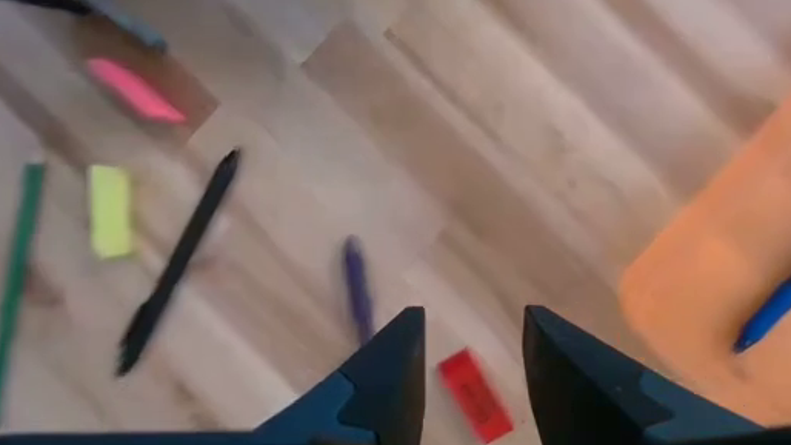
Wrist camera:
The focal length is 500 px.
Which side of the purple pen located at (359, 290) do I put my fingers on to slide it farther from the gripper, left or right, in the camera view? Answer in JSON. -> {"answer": "right"}
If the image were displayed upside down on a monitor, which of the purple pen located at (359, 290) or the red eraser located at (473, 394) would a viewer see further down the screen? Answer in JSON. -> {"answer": "the purple pen"}
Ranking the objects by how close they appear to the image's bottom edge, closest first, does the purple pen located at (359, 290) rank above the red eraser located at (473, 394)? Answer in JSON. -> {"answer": "no"}
